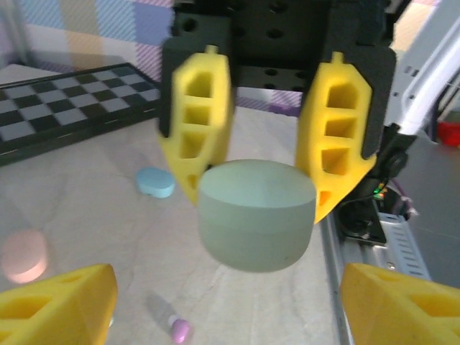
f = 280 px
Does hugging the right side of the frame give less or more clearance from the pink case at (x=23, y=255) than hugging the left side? More.
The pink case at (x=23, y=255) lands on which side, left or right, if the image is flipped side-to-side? Right.
